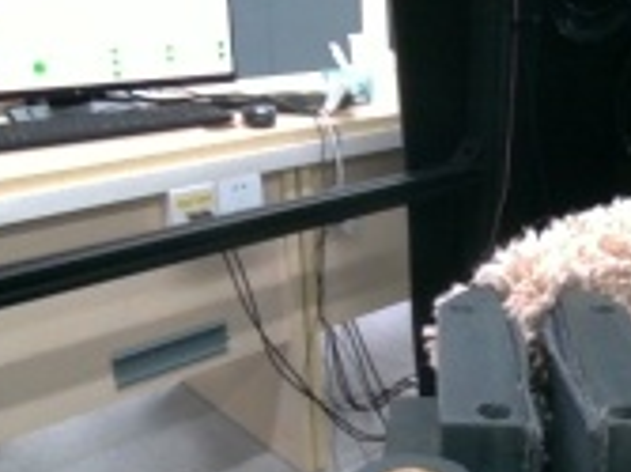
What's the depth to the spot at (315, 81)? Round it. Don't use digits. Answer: One hundred ninety centimetres.
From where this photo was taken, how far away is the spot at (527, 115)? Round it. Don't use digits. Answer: One hundred twenty-eight centimetres.
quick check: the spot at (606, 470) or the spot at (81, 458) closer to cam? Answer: The spot at (606, 470).
